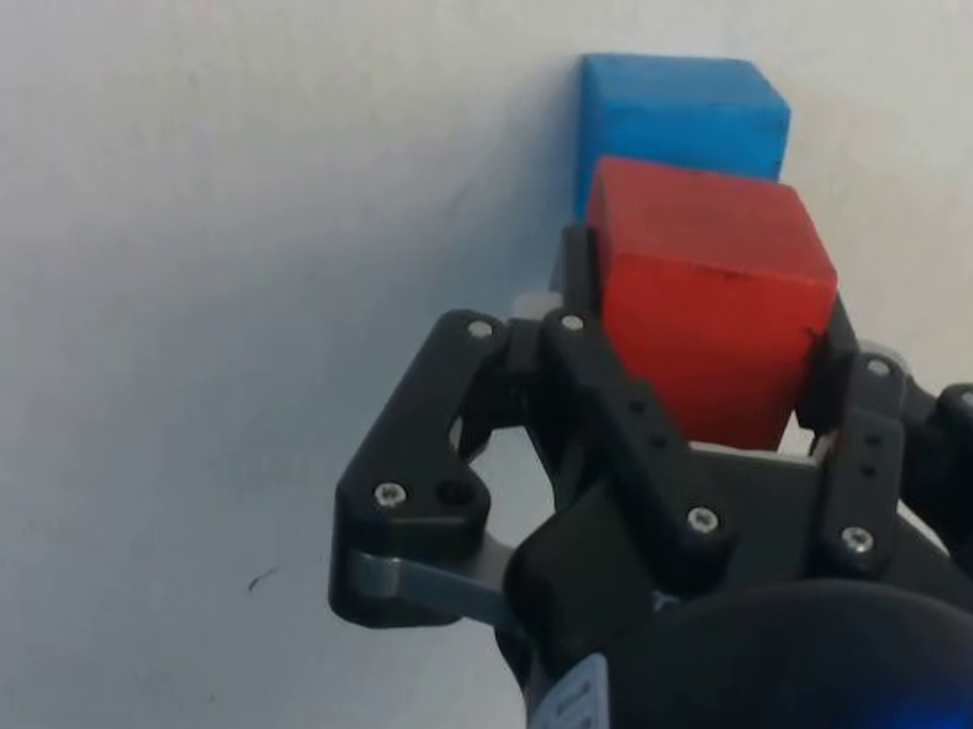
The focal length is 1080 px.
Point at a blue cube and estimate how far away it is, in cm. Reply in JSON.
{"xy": [681, 120], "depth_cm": 28.2}
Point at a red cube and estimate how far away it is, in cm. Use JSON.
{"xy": [710, 319], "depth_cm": 21.1}
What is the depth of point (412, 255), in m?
0.35
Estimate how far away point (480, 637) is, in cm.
45.0
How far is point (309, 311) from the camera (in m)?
0.36
